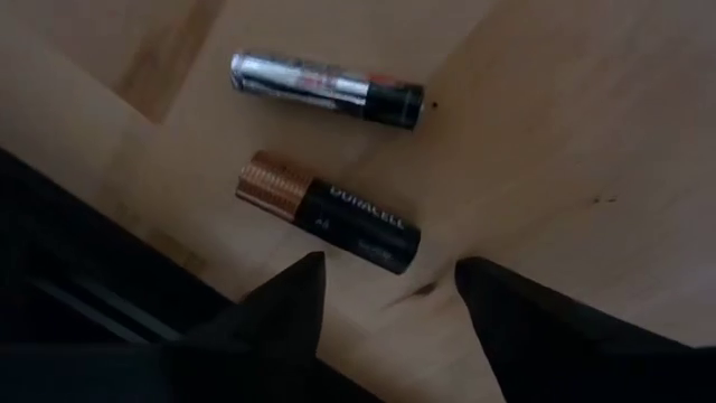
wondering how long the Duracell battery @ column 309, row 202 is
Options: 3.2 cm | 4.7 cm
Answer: 4.7 cm
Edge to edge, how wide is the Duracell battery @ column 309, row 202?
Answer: 1.3 cm
